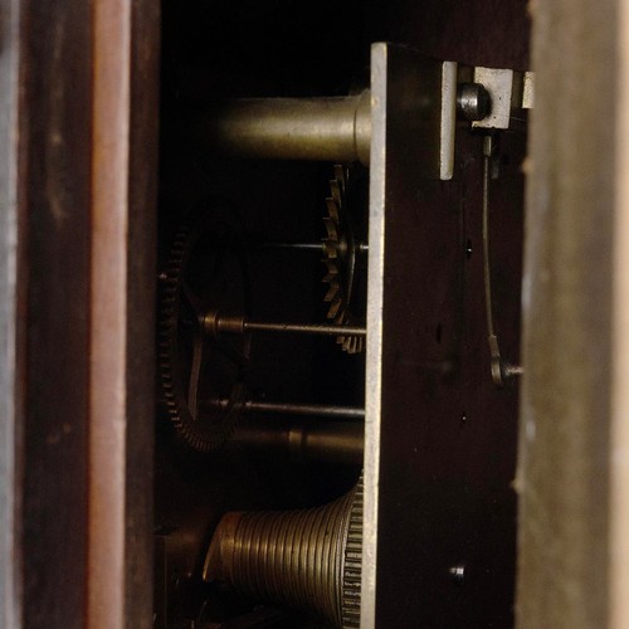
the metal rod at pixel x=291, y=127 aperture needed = 1.4 centimetres
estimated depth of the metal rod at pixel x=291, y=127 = 44.2 centimetres
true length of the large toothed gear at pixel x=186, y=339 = 6.4 centimetres
